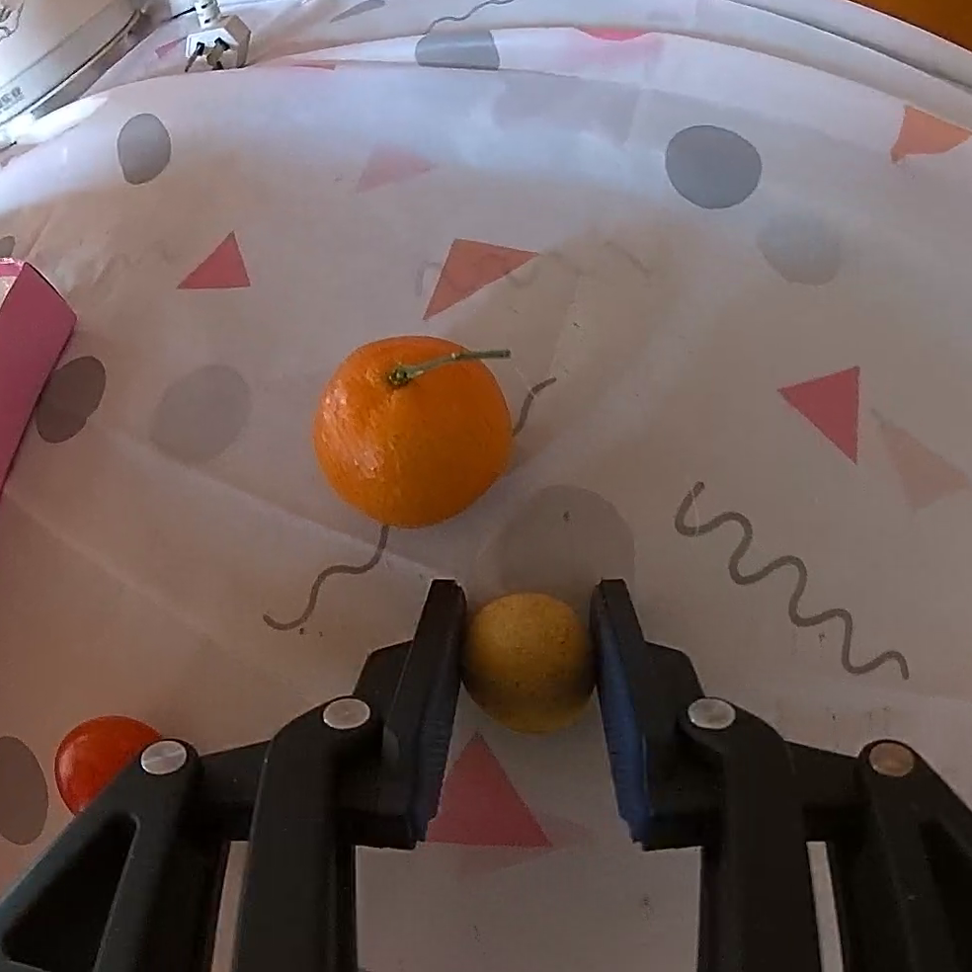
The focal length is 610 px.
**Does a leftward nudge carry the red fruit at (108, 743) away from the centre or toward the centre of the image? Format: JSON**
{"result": "away from the centre"}

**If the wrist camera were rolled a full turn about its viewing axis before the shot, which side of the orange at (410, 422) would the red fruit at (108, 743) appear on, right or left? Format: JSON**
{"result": "left"}

